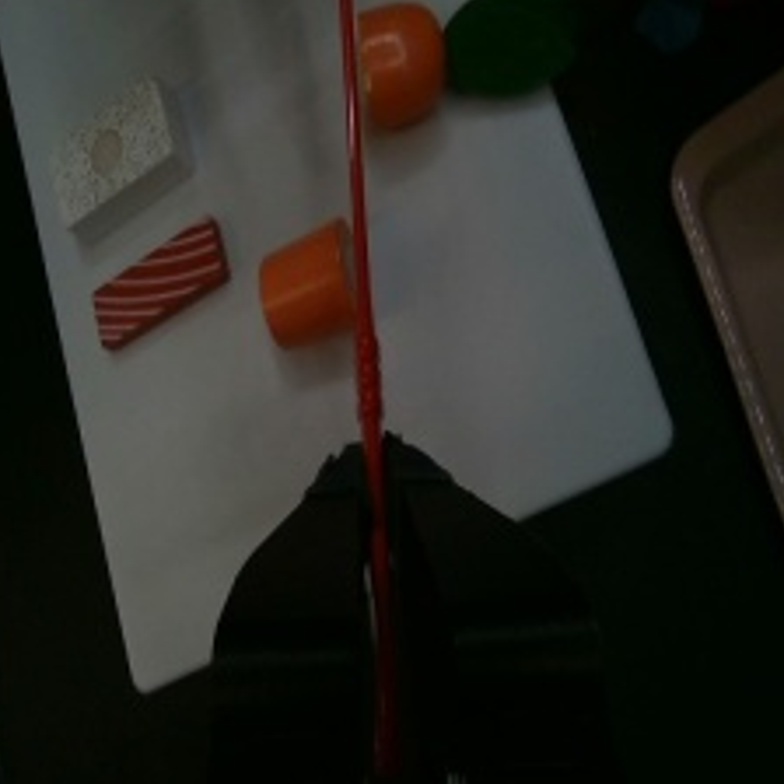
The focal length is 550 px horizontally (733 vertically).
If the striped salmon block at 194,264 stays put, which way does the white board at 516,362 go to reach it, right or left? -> left
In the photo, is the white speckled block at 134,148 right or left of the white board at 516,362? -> left
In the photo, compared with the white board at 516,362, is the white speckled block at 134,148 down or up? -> up
